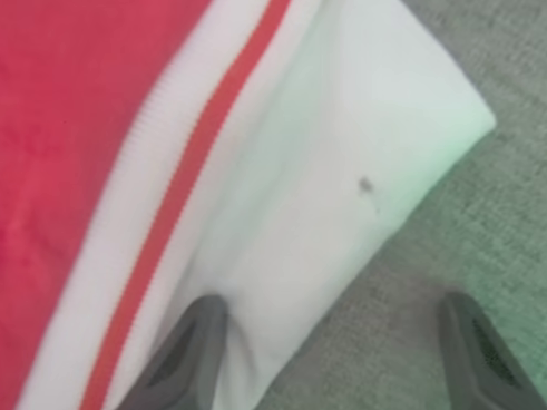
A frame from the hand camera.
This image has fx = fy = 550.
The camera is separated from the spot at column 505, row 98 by 0.093 meters.
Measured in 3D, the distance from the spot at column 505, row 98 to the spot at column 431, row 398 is 0.053 meters.
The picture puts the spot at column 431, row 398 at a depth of 0.091 meters.
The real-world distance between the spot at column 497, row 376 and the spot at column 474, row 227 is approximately 0.025 meters.
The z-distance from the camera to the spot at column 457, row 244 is 0.092 meters.
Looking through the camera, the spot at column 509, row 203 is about 0.091 meters away.
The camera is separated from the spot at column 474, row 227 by 0.092 meters.
